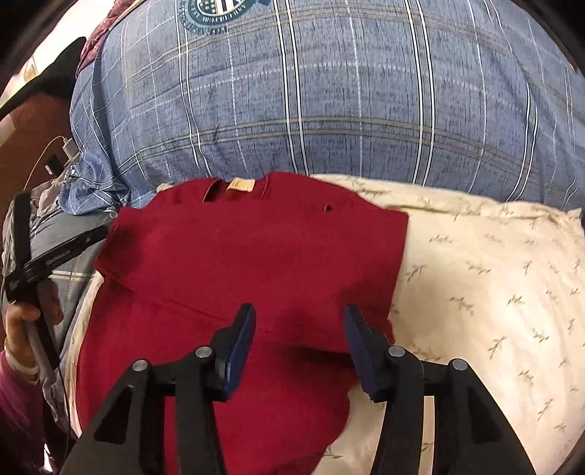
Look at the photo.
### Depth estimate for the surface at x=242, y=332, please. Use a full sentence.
The distance from the camera to the surface at x=242, y=332 is 9.0 centimetres.

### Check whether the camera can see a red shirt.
yes

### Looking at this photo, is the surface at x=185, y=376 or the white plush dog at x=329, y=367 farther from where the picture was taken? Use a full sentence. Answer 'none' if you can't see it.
none

